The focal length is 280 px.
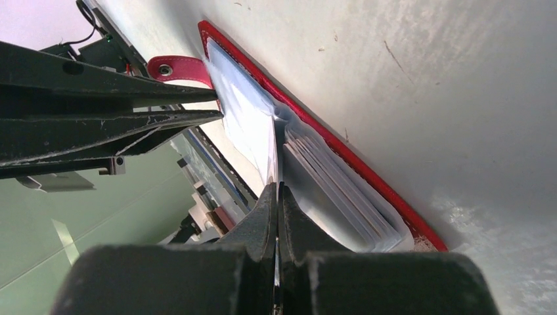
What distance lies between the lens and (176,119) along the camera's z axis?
0.571 feet

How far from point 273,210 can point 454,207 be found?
58 mm

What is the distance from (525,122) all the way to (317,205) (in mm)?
82

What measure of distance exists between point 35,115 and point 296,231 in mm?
162

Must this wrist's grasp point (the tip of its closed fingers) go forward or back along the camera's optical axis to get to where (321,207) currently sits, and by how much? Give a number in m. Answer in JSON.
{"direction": "back", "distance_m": 0.027}

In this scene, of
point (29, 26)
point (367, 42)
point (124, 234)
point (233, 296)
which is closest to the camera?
point (233, 296)

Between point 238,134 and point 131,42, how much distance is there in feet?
1.109

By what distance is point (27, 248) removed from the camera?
1.490 meters

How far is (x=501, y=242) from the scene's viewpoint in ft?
0.252

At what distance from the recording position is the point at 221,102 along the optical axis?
0.184 m

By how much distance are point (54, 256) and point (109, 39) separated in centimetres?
165.3

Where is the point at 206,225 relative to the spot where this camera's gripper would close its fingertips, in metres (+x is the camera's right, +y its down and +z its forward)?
(-0.294, 0.252, 0.974)

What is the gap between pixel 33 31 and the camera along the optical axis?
2.123 ft

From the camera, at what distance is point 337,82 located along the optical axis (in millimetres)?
94

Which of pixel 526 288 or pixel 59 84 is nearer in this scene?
pixel 526 288

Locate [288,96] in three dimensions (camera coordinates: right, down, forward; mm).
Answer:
(3, -27, 126)

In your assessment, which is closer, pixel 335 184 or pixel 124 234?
pixel 335 184

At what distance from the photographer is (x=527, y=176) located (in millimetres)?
61

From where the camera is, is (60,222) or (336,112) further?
(60,222)

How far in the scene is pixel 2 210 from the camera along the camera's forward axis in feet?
4.482

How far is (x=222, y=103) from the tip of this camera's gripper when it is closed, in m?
0.070

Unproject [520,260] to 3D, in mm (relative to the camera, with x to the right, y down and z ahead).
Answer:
(64, 28, 75)

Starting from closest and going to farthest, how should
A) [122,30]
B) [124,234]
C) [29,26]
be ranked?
[122,30] → [29,26] → [124,234]

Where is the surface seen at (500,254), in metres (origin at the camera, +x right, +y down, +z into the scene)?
(0.062, 0.028, 0.080)

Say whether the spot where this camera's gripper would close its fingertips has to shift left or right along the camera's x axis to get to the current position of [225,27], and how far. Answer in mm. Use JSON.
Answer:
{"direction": "left", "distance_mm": 26}

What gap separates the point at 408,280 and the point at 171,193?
1.991m

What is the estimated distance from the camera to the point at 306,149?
120mm
